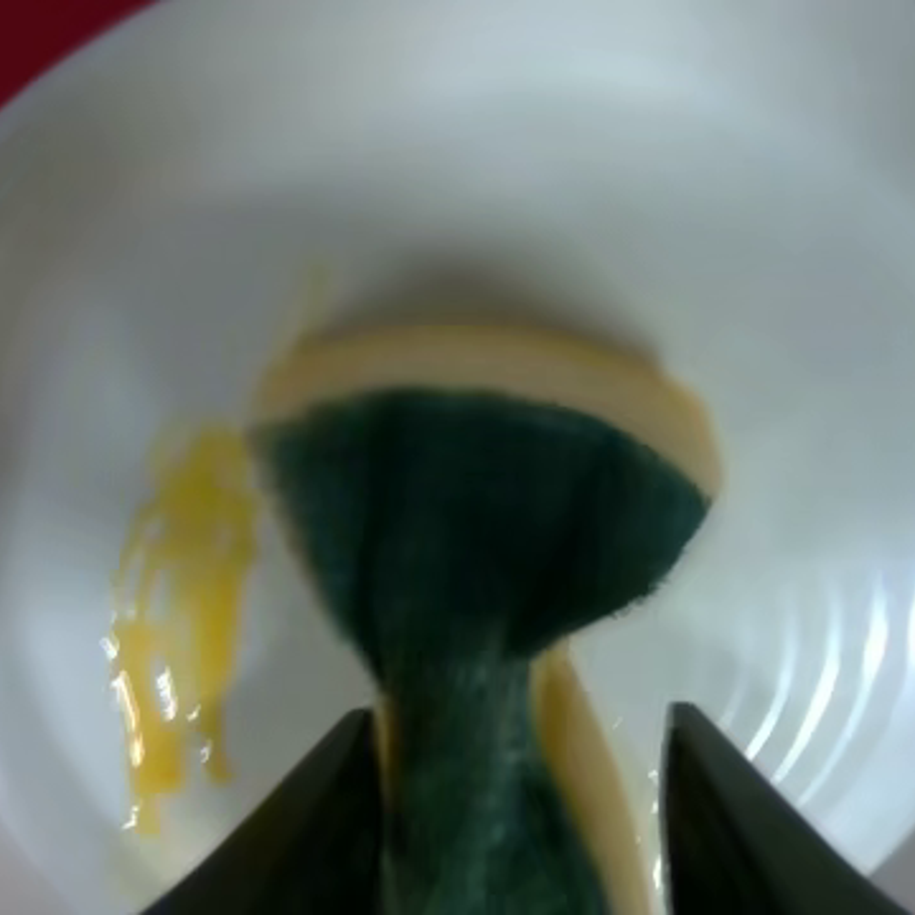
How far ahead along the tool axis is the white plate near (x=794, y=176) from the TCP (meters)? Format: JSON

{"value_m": 0.042}

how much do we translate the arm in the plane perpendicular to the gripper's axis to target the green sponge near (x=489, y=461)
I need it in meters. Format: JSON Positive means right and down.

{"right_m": -0.003, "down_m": -0.036}

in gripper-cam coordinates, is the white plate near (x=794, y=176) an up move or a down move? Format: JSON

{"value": "up"}

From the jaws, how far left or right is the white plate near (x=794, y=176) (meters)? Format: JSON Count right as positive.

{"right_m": 0.035}

